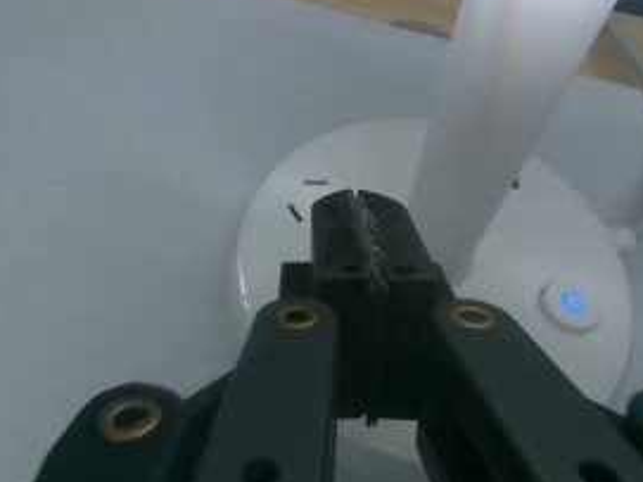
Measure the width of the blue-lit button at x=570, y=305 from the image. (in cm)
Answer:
Just about 1.7 centimetres.
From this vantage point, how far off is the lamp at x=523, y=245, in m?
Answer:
Around 0.156 metres.
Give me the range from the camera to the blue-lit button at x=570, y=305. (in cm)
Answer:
That's 14.5 centimetres.
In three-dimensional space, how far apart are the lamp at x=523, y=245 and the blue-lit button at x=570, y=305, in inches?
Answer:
~0.8 inches
